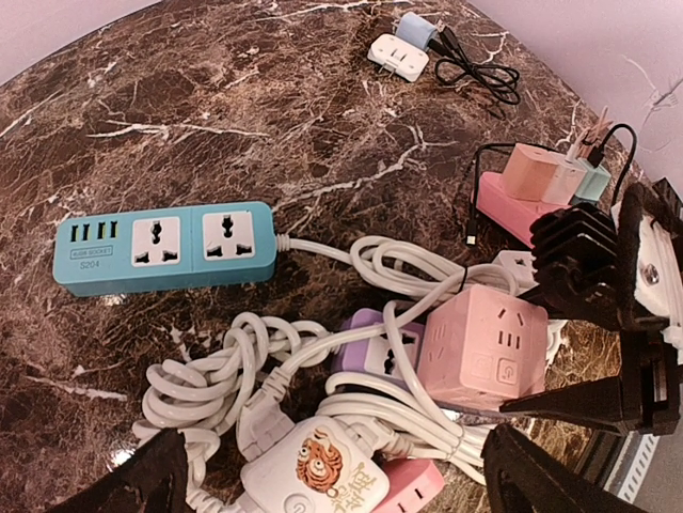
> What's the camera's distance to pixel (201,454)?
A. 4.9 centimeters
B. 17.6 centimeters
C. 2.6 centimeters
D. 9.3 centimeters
B
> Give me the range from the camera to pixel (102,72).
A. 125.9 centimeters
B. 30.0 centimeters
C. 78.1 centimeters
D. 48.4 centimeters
B
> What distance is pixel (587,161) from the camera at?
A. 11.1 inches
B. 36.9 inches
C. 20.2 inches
A
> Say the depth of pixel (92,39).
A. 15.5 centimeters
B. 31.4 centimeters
B
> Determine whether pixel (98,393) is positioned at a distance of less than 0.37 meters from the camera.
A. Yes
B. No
A
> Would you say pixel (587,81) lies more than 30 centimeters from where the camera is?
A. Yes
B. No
A
